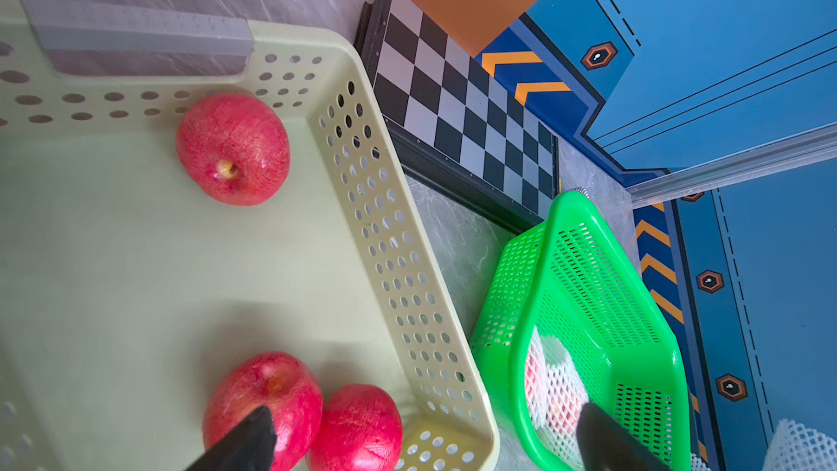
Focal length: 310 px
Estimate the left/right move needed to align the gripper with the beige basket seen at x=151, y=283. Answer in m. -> Left by 0.161 m.
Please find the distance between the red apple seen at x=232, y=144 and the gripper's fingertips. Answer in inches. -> 6.7 in.
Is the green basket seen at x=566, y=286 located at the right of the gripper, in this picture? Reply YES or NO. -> YES.
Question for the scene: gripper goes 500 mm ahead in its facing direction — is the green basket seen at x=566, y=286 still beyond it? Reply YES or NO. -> NO.
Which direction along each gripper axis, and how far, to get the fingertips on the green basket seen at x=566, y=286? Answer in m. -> Right by 0.198 m, down by 0.163 m, forward by 0.311 m.
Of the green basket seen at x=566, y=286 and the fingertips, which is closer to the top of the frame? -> The green basket seen at x=566, y=286.
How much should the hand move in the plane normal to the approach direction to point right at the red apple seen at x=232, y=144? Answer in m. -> Left by 0.109 m, up by 0.056 m.
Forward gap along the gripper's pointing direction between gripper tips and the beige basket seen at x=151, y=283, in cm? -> 9.1 cm.
